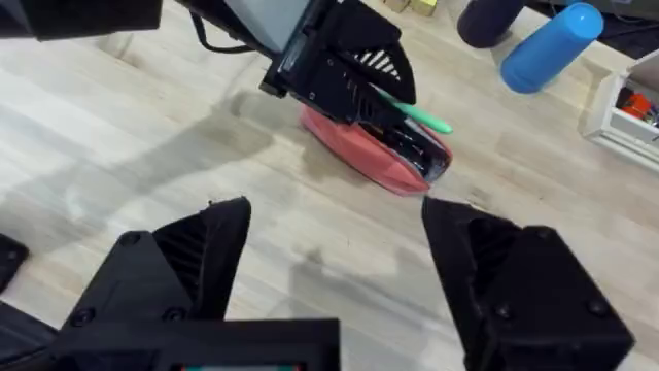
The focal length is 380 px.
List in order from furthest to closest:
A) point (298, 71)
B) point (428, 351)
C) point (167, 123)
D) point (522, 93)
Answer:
point (522, 93), point (167, 123), point (428, 351), point (298, 71)

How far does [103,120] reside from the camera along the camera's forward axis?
54.8 cm

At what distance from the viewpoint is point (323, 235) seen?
541mm

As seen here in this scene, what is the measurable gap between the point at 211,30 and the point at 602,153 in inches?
25.60

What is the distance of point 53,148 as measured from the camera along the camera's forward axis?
1.753 ft

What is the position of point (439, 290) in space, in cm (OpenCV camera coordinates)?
(15.0, 15.7, 53.9)

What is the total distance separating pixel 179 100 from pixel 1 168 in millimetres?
257

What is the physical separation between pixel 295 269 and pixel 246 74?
303 mm

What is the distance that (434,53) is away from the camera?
61.3 cm

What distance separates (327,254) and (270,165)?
0.154 metres

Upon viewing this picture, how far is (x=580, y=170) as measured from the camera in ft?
1.943

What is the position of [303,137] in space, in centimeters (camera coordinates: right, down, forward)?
(-4.6, -6.4, 56.7)

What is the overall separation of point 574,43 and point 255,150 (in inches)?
17.84

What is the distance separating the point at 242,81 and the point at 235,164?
13.0 cm

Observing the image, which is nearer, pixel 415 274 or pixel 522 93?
pixel 415 274

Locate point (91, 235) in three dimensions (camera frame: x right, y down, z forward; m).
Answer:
(-0.333, 0.076, 0.516)

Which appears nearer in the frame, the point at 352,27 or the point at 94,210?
the point at 352,27

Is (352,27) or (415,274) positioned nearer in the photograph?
(352,27)

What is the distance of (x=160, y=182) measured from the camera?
0.537 meters

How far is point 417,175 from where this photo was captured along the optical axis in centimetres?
48.5

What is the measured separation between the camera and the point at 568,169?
59.1 cm

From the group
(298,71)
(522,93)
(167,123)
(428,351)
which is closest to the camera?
(298,71)

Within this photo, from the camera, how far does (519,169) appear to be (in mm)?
584
